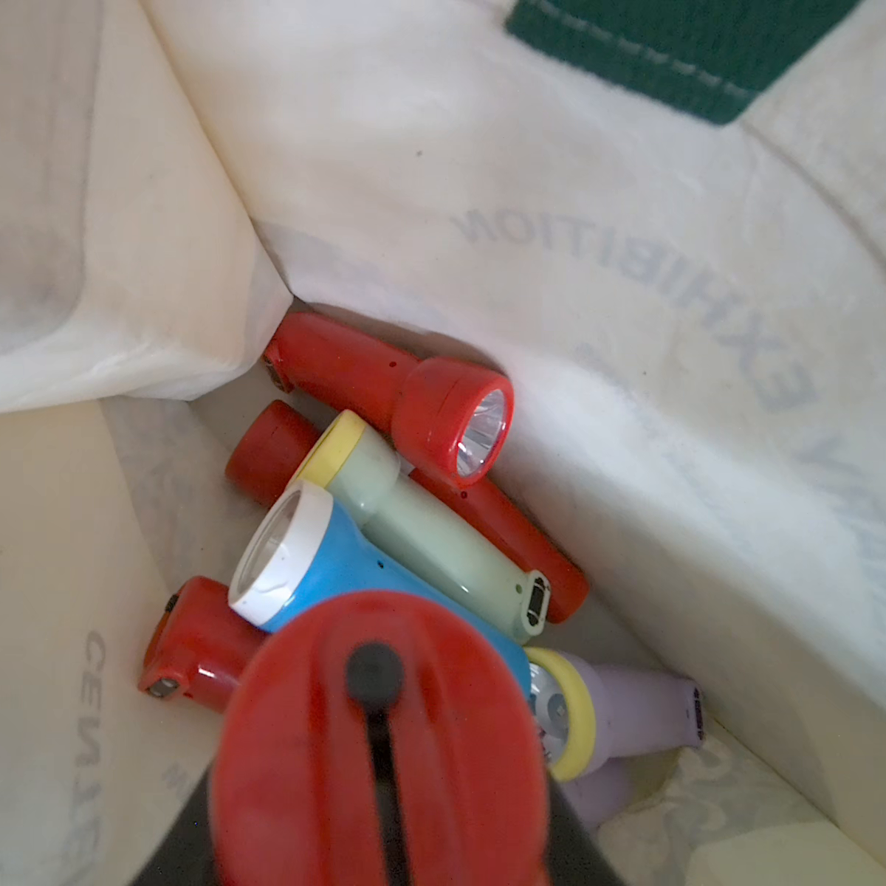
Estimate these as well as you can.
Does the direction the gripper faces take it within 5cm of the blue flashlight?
Yep.

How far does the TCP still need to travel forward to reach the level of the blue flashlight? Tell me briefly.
6.9cm more.

